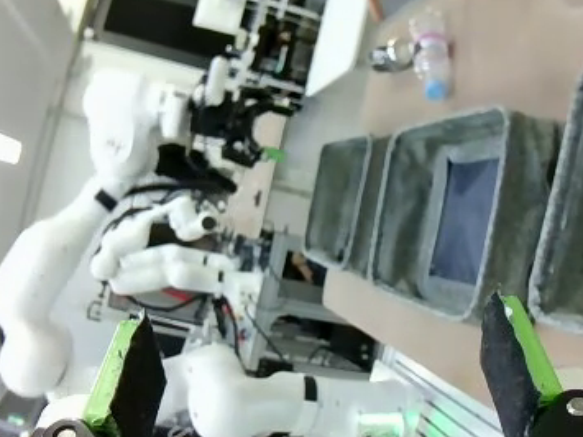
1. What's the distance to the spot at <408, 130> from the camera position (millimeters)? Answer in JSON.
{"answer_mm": 784}
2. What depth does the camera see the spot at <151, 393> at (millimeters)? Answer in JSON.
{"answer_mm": 131}
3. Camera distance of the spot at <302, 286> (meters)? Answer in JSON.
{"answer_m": 2.832}
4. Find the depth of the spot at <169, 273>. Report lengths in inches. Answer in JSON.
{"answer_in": 92.5}
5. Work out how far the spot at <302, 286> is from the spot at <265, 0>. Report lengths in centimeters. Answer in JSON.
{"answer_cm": 304.3}
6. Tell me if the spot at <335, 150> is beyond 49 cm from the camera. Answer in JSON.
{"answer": true}
